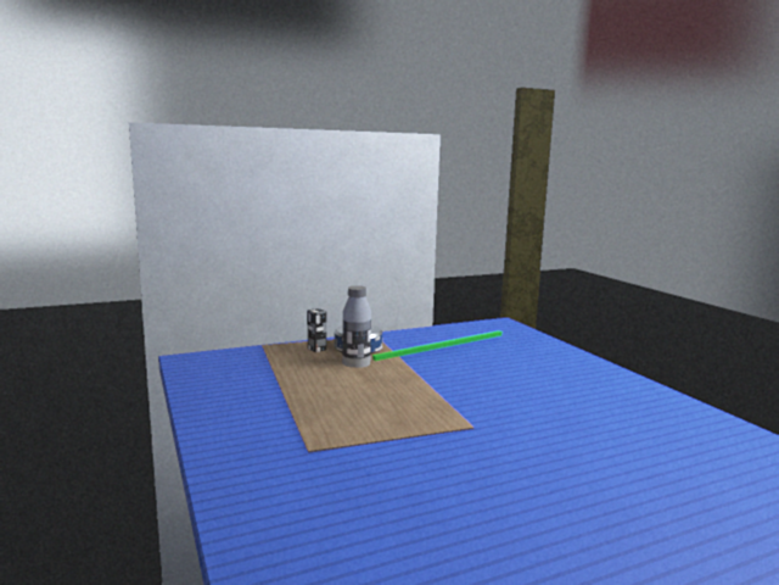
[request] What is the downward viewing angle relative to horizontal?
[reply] about 13 degrees
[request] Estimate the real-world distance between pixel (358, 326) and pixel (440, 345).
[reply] about 18.9 cm
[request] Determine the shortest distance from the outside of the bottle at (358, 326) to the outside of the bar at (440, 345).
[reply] about 0.8 cm
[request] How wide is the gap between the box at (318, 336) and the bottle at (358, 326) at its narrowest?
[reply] about 5.8 cm
